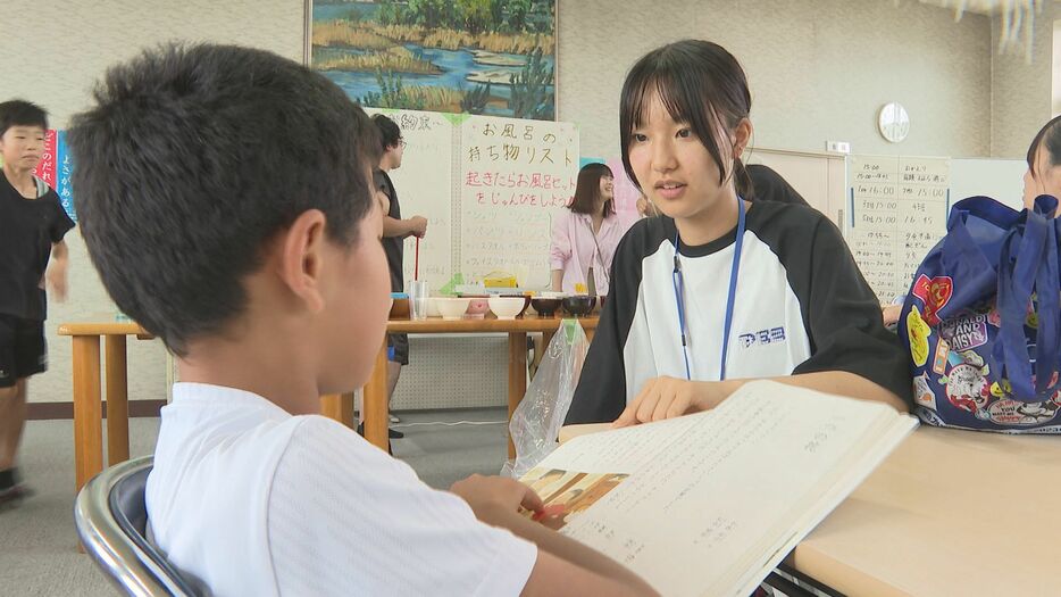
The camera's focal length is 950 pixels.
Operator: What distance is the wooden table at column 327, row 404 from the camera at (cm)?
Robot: 244.6 cm, roughly.
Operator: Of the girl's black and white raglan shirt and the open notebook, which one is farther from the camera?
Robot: The girl's black and white raglan shirt lies farther out.
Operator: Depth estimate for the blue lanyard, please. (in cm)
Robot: 146.9 cm.
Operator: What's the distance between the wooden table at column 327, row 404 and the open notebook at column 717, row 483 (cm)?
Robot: It's about 169.2 cm.
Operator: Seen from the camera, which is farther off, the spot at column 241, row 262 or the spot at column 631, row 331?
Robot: I'd go with the spot at column 631, row 331.
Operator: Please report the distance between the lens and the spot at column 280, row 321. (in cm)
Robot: I'd estimate 87.2 cm.
